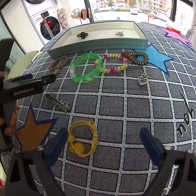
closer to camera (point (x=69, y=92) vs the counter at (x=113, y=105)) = counter at (x=113, y=105)
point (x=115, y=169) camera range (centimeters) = 10
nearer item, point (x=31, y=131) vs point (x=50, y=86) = point (x=31, y=131)
